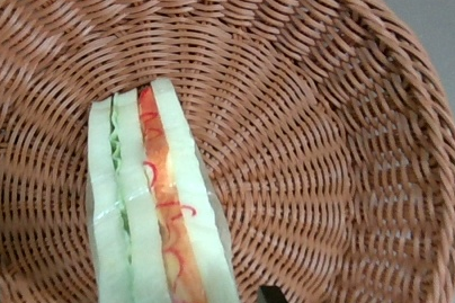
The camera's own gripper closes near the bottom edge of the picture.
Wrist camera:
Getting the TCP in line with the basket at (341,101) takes 0.117 m to the right and 0.066 m up.
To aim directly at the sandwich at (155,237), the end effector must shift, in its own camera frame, up.
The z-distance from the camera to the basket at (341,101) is 0.256 m.
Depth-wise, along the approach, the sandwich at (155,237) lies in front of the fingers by 0.012 m.
